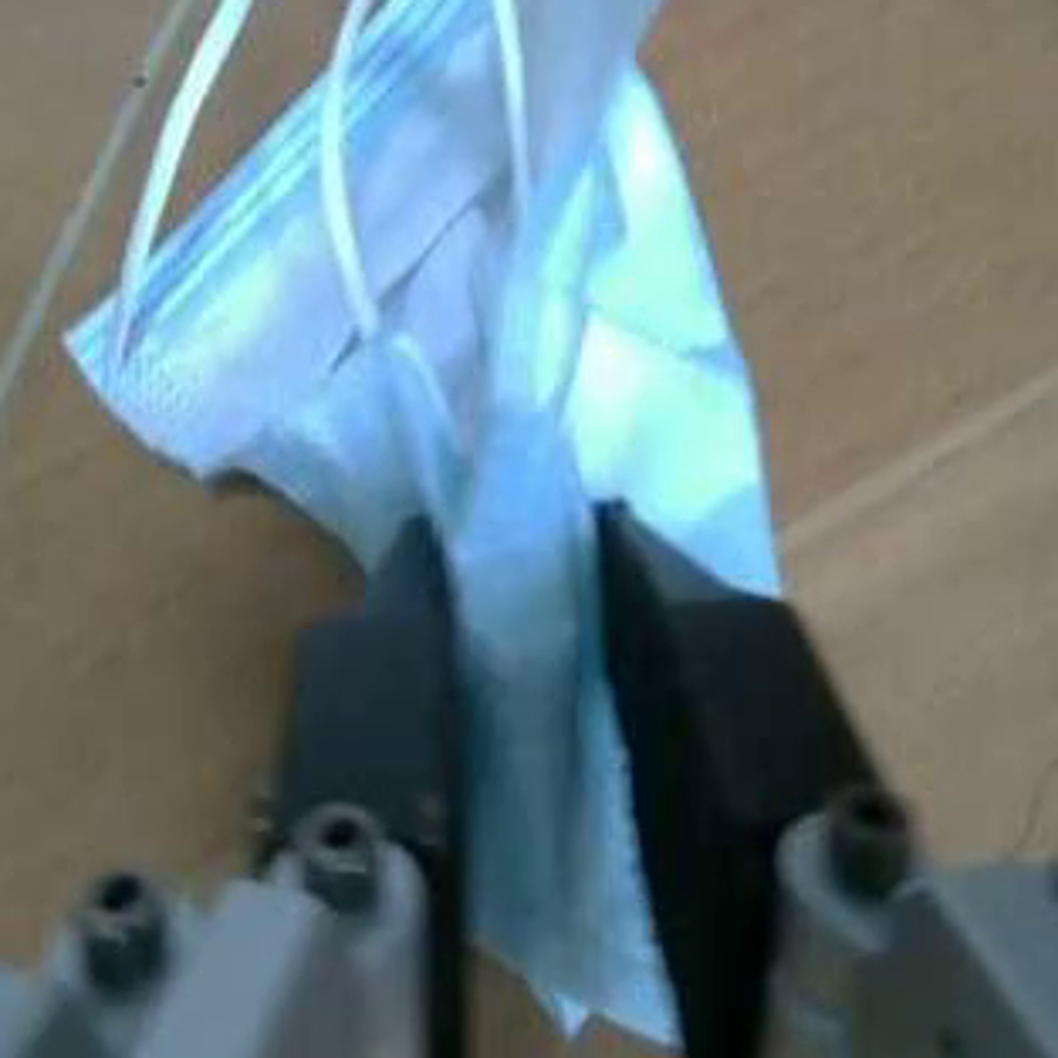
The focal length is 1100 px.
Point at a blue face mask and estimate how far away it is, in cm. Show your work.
Position in the image: (437, 305)
Edges: (147, 442), (747, 395)
Span in pixels = sqrt((747 - 147)^2 + (442 - 395)^2) = 602 px
True span: about 8.8 cm
Distance = focal length * true span / span in pixels = 1100 * 8.8 / 602 = 16.1 cm
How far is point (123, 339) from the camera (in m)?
0.172
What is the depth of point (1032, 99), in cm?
17.8
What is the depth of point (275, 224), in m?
0.170
